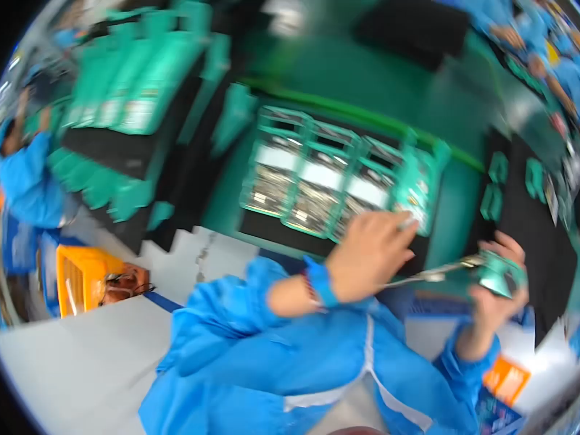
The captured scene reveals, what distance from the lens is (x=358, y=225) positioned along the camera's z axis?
30.1 centimetres

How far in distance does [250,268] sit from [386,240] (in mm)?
208

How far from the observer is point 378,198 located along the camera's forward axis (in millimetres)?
352

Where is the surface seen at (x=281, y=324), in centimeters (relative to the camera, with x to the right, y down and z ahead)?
(-1.5, 15.2, 29.1)

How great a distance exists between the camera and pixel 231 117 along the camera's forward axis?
31.7 centimetres

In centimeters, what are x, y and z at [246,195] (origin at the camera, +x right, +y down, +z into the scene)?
(-7.2, -3.7, 36.2)

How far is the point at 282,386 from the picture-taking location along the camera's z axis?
17.5 cm

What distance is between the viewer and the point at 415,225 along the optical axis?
289 mm

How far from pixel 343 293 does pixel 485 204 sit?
356 millimetres

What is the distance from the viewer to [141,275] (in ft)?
3.51

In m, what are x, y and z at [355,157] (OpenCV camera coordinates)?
(0.101, -0.094, 0.329)

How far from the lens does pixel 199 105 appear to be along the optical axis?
0.813 ft

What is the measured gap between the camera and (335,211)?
13.94 inches

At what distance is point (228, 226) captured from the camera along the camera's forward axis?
0.41 metres
